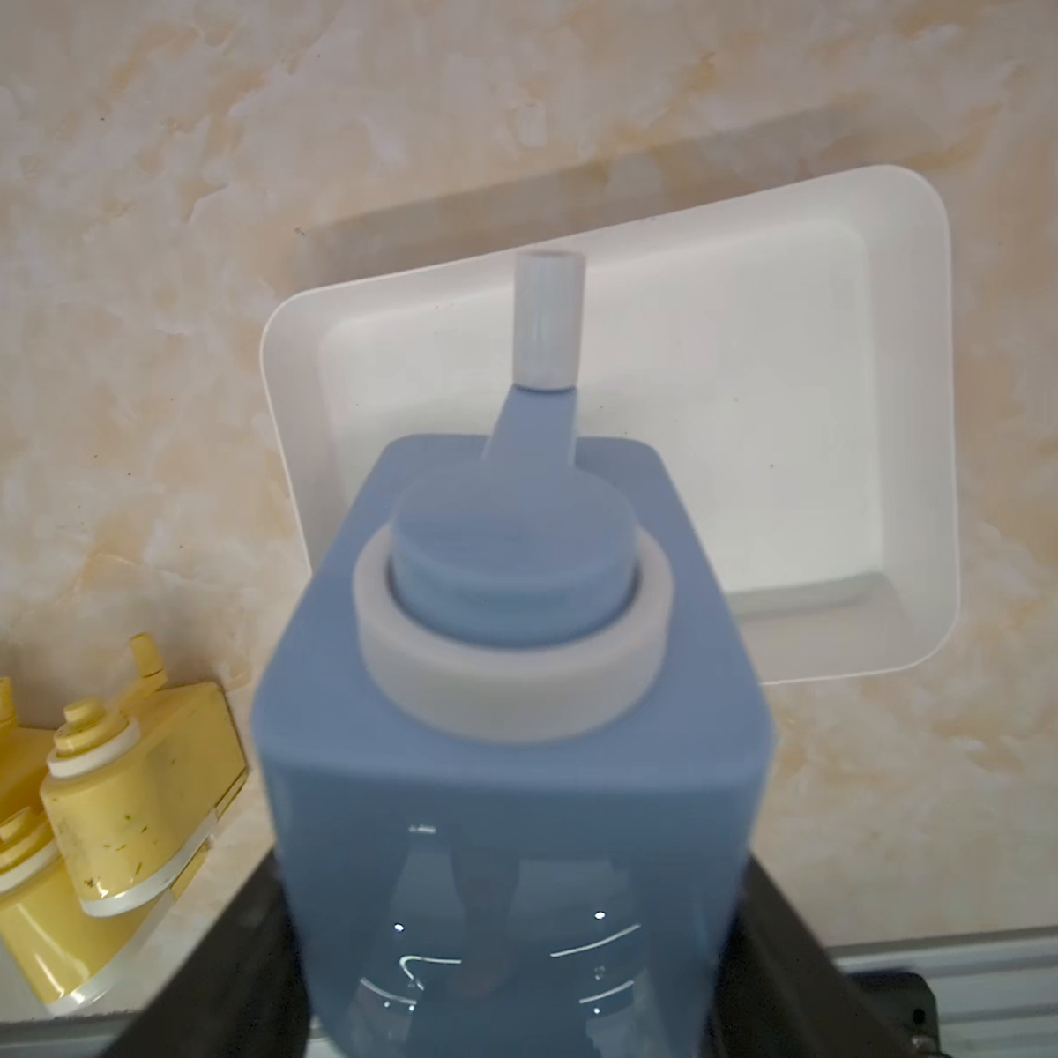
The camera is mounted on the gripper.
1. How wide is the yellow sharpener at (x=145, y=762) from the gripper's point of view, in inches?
3.2 inches.
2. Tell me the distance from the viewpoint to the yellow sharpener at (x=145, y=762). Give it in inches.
10.3 inches.
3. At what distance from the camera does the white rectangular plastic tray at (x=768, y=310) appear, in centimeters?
26.3 centimeters.
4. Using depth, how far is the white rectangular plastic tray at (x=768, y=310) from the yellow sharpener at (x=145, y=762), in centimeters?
33.4 centimeters.
